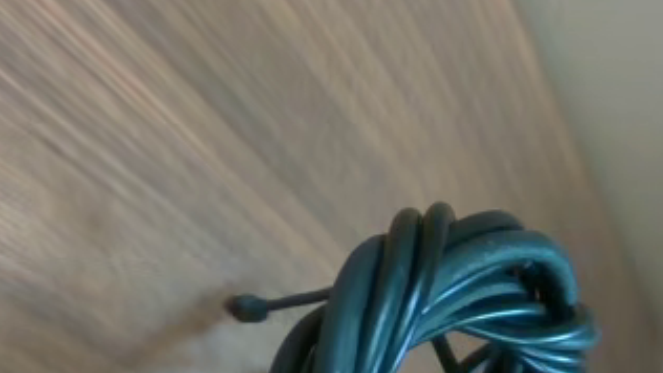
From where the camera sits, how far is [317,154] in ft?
1.040

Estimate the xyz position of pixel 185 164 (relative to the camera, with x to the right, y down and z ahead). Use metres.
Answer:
(-0.055, -0.008, 0.257)

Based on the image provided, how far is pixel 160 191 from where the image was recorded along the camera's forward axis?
248 millimetres

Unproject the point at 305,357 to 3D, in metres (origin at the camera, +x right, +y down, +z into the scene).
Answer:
(-0.004, 0.023, 0.091)

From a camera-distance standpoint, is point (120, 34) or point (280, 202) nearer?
point (120, 34)

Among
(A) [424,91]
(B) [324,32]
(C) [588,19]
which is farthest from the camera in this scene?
(C) [588,19]

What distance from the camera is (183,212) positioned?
0.842ft

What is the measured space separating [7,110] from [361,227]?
0.186 m

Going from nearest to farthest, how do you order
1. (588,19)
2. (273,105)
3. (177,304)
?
(177,304)
(273,105)
(588,19)

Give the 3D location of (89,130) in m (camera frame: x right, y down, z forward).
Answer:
(-0.081, -0.018, 0.225)

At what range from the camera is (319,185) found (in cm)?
31.9

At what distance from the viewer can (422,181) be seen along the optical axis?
1.272 ft

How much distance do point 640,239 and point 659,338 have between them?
0.688 ft

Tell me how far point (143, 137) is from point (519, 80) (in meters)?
0.313

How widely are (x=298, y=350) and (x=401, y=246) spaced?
2.2cm

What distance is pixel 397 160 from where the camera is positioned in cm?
36.8

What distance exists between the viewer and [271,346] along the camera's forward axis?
295 mm

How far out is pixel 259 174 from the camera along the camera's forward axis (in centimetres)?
28.8

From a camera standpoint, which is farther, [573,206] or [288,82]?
[573,206]

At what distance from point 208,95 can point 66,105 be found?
6.1cm

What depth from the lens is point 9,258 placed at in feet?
0.669

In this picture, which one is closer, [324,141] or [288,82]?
[288,82]

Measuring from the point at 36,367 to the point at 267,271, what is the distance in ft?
0.355
